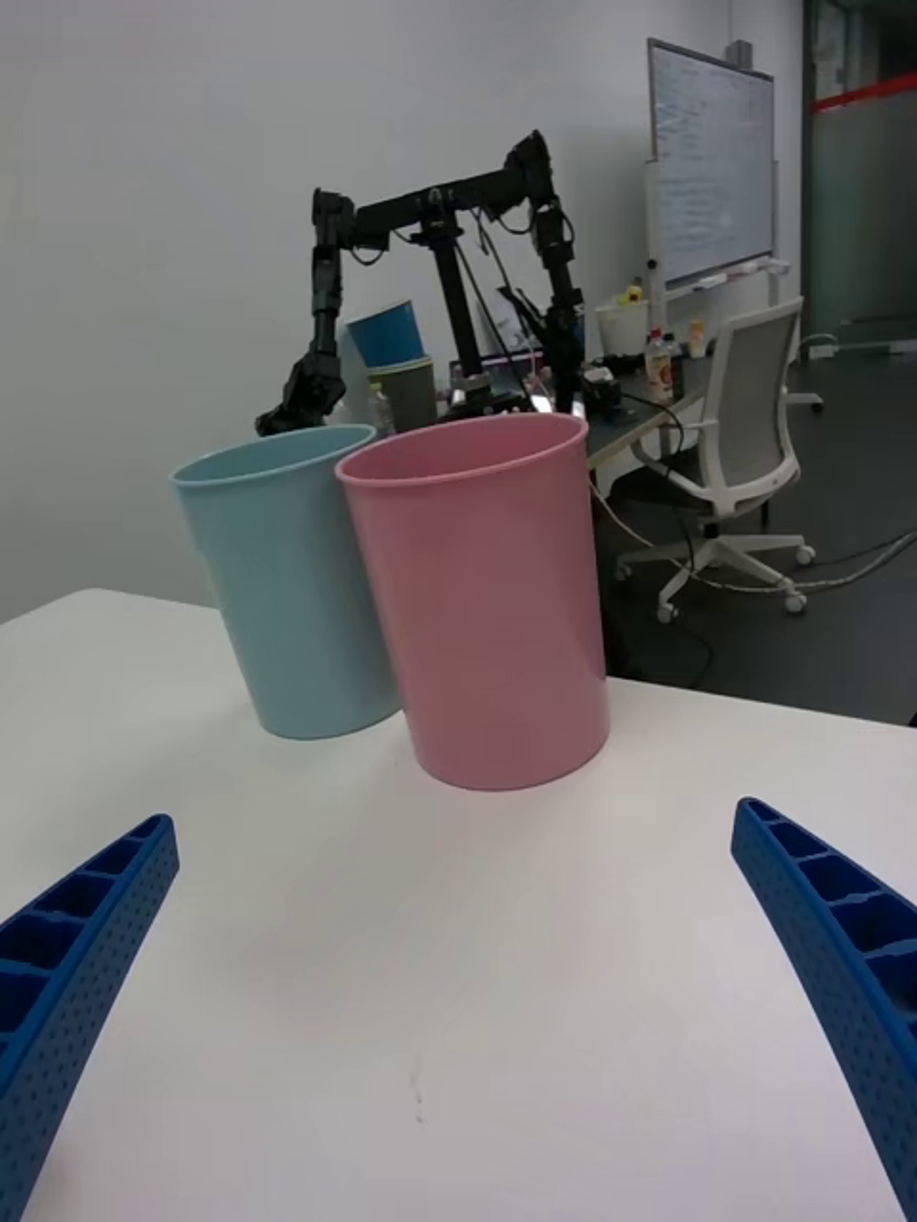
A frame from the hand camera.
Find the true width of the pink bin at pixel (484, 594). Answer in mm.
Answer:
146
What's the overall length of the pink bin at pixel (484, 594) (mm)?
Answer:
270
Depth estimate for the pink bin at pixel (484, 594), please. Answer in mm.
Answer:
445
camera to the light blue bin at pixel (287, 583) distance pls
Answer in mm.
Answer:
552
